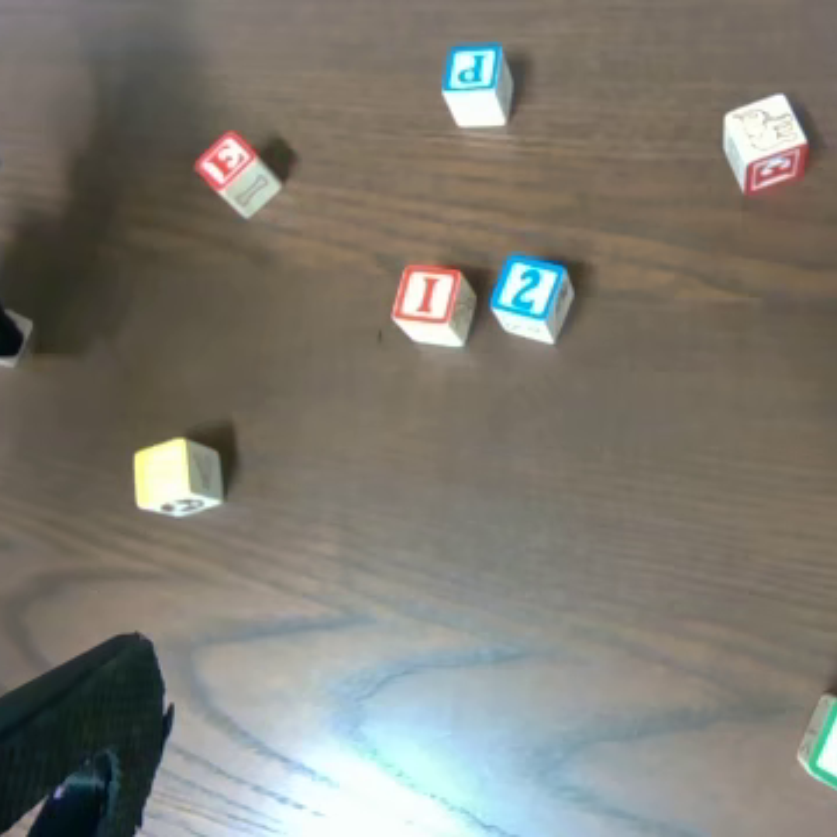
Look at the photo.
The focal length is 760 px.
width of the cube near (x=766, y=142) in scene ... 3.5 centimetres.
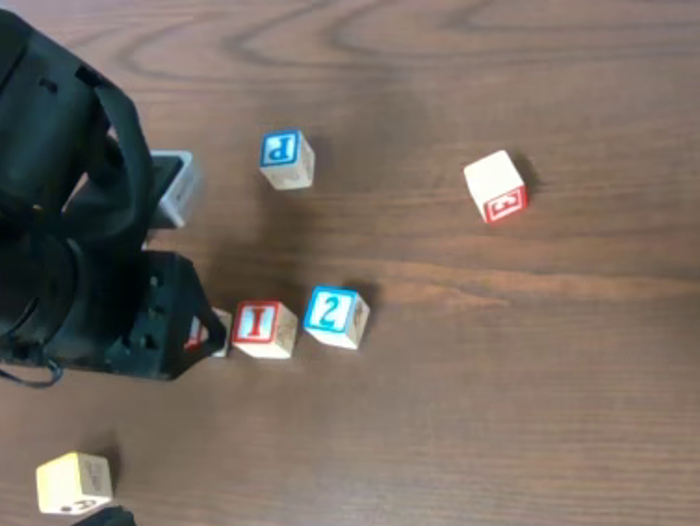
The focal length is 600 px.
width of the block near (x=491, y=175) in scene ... 3.2 centimetres.
